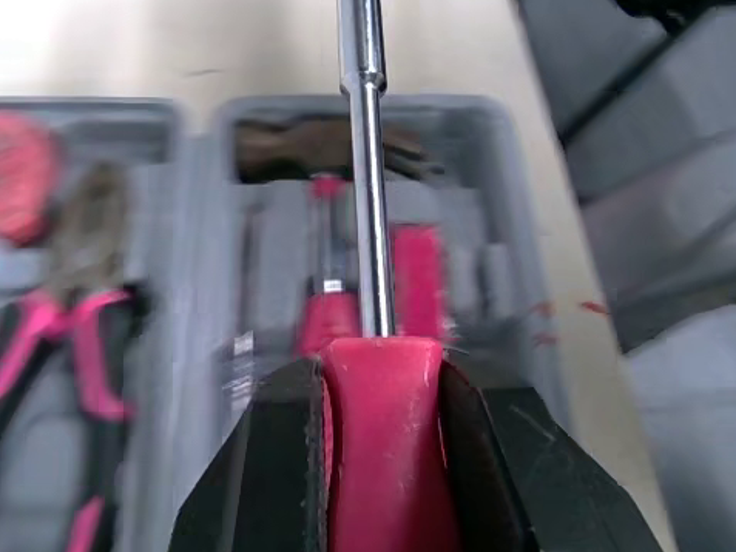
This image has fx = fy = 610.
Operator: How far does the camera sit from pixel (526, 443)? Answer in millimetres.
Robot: 67 millimetres
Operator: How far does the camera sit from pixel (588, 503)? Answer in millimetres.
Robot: 62 millimetres
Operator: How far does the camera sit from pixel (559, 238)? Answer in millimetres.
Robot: 215 millimetres
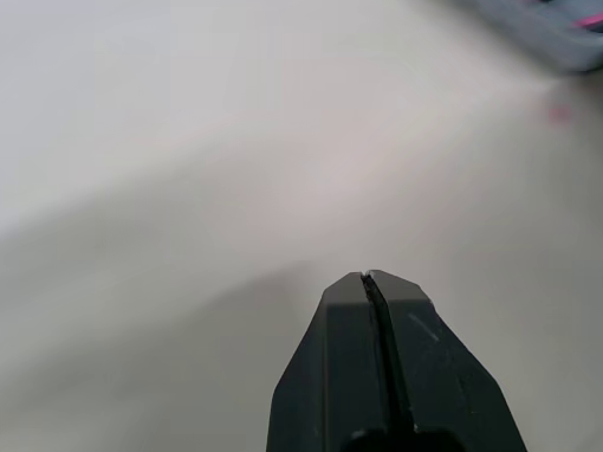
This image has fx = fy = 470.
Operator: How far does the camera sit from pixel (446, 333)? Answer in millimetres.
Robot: 69 millimetres
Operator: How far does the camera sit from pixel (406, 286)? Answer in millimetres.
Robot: 81 millimetres
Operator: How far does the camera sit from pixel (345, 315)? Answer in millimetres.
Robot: 71 millimetres
